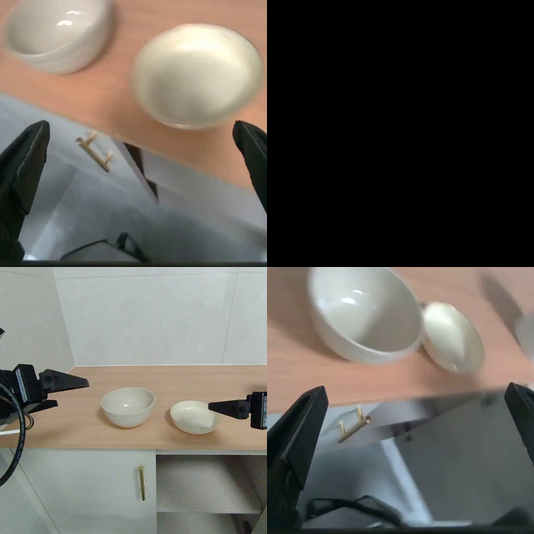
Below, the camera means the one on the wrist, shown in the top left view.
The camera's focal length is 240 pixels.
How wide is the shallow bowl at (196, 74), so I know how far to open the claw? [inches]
Roughly 6 in.
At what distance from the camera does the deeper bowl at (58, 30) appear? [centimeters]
Around 37 cm.
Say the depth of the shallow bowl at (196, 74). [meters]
0.31 m from the camera.
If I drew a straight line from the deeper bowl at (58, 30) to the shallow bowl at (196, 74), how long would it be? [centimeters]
Estimated: 22 cm.
